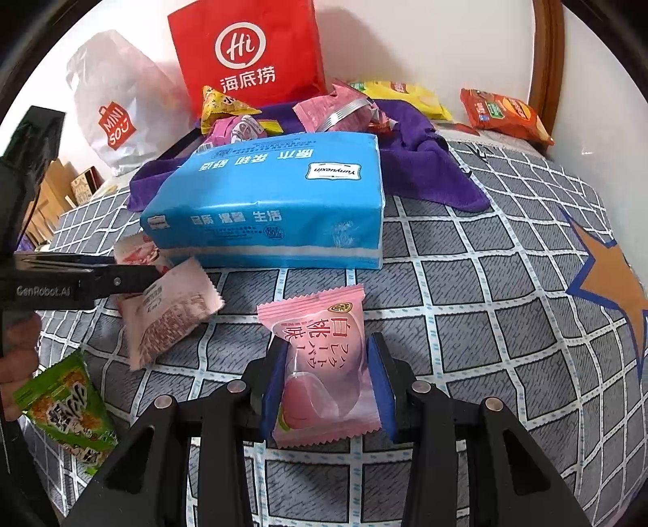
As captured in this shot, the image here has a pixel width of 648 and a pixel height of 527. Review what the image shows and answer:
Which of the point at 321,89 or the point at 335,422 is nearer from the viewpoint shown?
the point at 335,422

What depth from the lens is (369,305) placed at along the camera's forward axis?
0.137 metres

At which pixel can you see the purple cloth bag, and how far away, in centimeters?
(429, 170), 17.3 centimeters

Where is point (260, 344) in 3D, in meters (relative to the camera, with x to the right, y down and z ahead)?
(-0.037, 0.037, 0.128)

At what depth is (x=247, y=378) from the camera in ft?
0.263

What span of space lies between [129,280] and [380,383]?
15.6 cm

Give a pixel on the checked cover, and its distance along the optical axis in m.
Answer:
(465, 283), 0.139 m

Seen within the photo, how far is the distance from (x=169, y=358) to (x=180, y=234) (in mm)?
77

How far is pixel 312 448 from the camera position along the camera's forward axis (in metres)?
0.090

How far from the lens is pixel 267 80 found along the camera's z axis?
0.287m

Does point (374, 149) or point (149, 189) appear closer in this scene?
point (374, 149)

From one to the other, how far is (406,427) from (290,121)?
1.281ft

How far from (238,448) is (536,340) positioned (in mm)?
158

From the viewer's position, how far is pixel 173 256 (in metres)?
0.156

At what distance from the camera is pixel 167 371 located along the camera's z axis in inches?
4.62

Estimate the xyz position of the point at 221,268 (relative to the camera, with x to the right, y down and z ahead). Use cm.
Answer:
(-7.6, -0.5, 16.4)

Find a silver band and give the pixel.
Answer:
[346,111]

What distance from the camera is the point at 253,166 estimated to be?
0.431ft

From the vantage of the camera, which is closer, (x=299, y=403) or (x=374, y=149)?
(x=299, y=403)

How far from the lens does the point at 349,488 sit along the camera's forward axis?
7.8 cm
